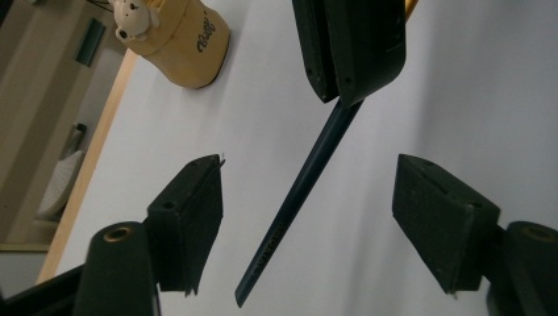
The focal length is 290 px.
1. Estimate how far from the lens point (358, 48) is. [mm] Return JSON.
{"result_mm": 81}
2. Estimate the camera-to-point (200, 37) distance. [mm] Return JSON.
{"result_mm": 262}
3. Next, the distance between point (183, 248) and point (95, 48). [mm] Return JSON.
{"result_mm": 1593}
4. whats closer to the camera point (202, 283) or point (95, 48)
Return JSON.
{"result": "point (202, 283)"}
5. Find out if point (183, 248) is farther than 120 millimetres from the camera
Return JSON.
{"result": false}
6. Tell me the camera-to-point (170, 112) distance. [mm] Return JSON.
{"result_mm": 319}
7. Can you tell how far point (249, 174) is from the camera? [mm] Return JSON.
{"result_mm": 231}
